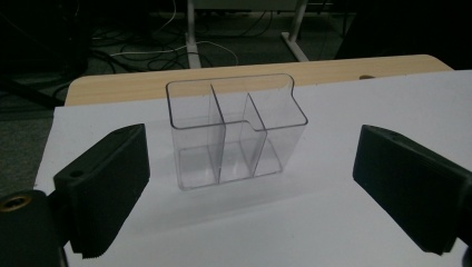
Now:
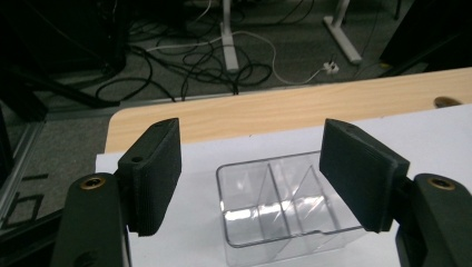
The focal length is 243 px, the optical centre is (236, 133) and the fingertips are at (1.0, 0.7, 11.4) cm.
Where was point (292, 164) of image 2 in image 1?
[232, 87]
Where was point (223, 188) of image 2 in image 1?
[171, 102]
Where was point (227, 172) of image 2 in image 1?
[175, 87]
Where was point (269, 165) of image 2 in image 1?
[212, 85]
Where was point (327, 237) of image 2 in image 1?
[258, 137]
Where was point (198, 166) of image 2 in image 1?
[155, 116]
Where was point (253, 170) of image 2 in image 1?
[198, 90]
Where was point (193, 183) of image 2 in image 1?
[150, 128]
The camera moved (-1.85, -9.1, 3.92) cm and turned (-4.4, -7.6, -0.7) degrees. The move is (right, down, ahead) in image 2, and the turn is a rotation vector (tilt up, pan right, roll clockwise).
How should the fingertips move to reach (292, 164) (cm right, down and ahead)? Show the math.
Match in image 1: (232, 87)
Lens distortion: small
With the camera's turn undone = (232, 87) rotated by (4.4, 7.6, 0.7) degrees = (265, 67)
Disparity in y = 67 − 164 = -97 px
Pixels from centre = 67 − 133 = -66 px
Depth = (focal length × move down − pixels from centre × move ahead) ÷ disparity = (243 × (-9.1) − (-66) × 3.92) ÷ (-97) = (-2211.3 − (-258.72)) ÷ (-97) = -1952.58 ÷ (-97) = 20.1 cm
Right of the camera = (x − centre x) × depth ÷ focal length = (292 − 236) × 20.1 ÷ 243 = 4.6 cm
Down from the camera = (y − centre y) × depth ÷ focal length = (164 − 133) × 20.1 ÷ 243 = 2.6 cm
From the fingertips = (right, down, depth) − fingertips = (4.6, 2.6, 20.1) − (1.0, 0.7, 11.4) = (3.6, 1.9, 8.7) cm
Between the fingers? no
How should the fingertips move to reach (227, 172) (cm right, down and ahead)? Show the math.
Match in image 1: (175, 87)
Lens distortion: small
With the camera's turn undone = (175, 87) rotated by (4.4, 7.6, 0.7) degrees = (208, 68)
Disparity in y = 68 − 172 = -104 px
Pixels from centre = 68 − 133 = -65 px
Depth = (focal length × move down − pixels from centre × move ahead) ÷ disparity = (243 × (-9.1) − (-65) × 3.92) ÷ (-104) = (-2211.3 − (-254.8)) ÷ (-104) = -1956.5 ÷ (-104) = 18.8 cm
Right of the camera = (x − centre x) × depth ÷ focal length = (227 − 236) × 18.8 ÷ 243 = -0.7 cm
Down from the camera = (y − centre y) × depth ÷ focal length = (172 − 133) × 18.8 ÷ 243 = 3.0 cm
From the fingertips = (right, down, depth) − fingertips = (-0.7, 3.0, 18.8) − (1.0, 0.7, 11.4) = (-1.7, 2.3, 7.4) cm
Between the fingers? no
